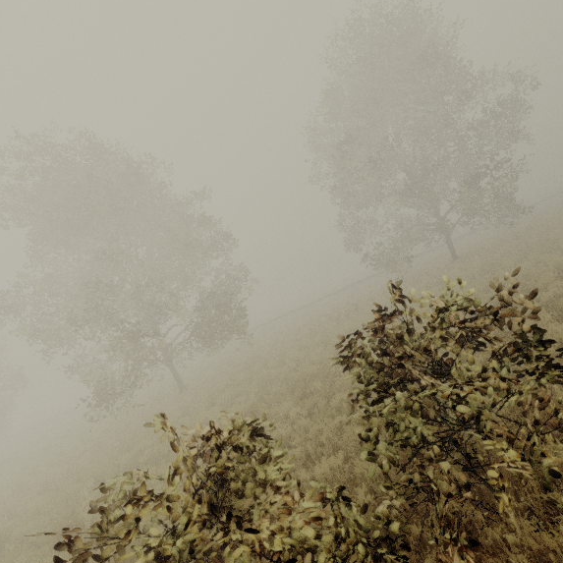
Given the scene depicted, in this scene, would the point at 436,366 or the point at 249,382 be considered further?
the point at 249,382

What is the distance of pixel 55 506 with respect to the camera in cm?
1029

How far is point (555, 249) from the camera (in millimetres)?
15362

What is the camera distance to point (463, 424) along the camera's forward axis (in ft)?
12.7

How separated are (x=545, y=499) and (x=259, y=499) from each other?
356 cm

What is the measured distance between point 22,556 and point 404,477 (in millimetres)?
10042

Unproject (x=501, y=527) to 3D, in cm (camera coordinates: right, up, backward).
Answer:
(279, -311, -413)

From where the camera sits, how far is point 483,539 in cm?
391

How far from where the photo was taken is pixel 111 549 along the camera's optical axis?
2822 mm

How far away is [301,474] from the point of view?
6.31 metres

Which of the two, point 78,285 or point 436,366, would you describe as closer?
point 436,366

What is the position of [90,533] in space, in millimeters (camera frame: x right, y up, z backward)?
(-1628, -2141, -2757)

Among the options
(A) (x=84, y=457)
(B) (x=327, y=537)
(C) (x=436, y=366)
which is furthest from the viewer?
(A) (x=84, y=457)

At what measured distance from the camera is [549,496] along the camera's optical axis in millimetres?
4002

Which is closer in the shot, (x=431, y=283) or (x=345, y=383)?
(x=345, y=383)

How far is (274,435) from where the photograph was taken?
812cm

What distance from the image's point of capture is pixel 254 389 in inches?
551

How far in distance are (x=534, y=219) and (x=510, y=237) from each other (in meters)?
6.07

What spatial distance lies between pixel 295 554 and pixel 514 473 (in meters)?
2.64

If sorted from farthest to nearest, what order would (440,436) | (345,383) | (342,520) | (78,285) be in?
(78,285), (345,383), (440,436), (342,520)

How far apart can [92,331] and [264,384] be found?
10.1 meters
